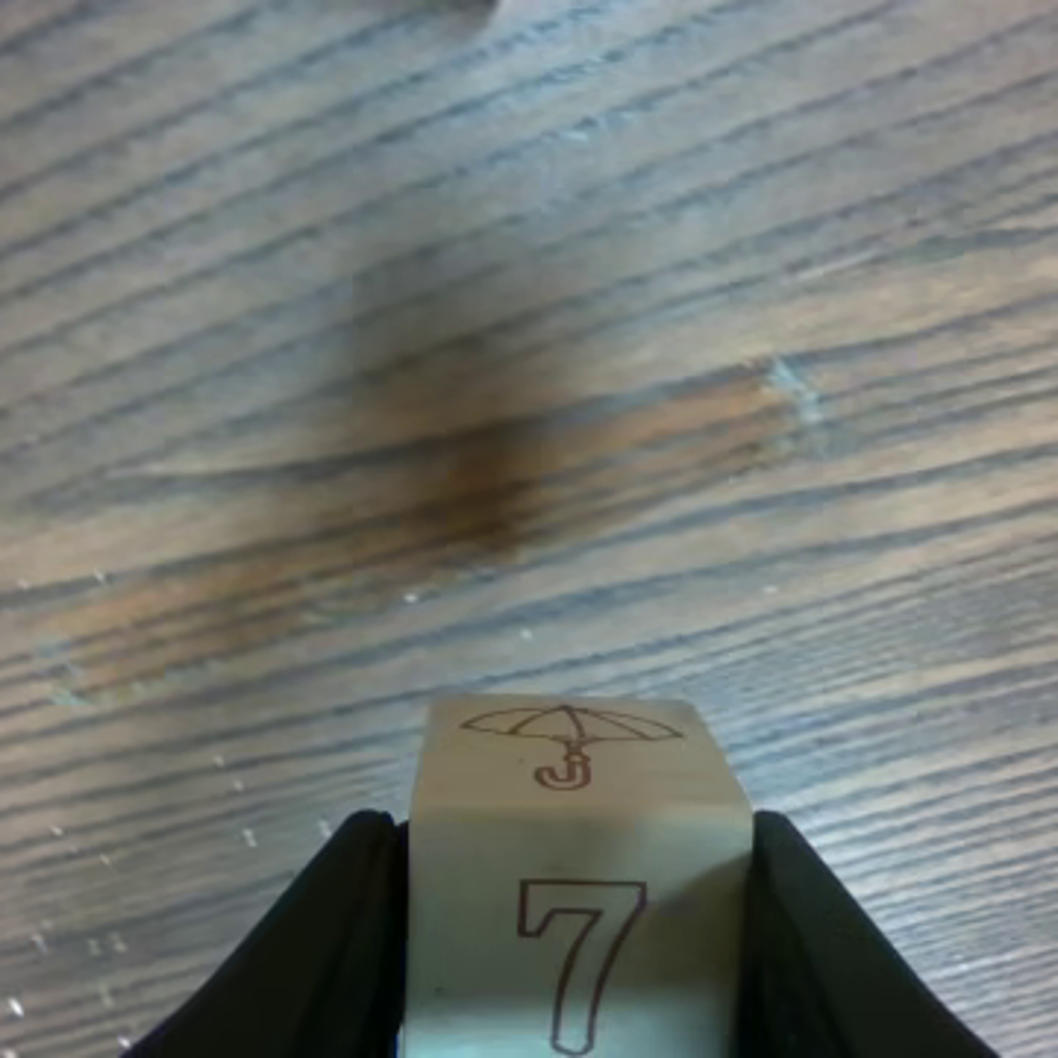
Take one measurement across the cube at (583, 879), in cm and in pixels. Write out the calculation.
Physical span ≈ 2.9 cm
Endpoints: (408, 874), (746, 884)
Span in the image = sqrt((746 - 408)^2 + (884 - 874)^2) = 338 px
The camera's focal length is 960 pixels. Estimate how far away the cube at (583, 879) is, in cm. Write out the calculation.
Depth = focal length * physical span / span in the image = 960 * 2.9 / 338 = 8.2 cm
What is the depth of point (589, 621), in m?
0.158
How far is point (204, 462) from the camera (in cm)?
14.7
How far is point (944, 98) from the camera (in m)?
0.142
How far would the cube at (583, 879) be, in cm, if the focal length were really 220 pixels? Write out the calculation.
Depth = focal length * physical span / span in the image = 220 * 2.9 / 338 = 1.9 cm
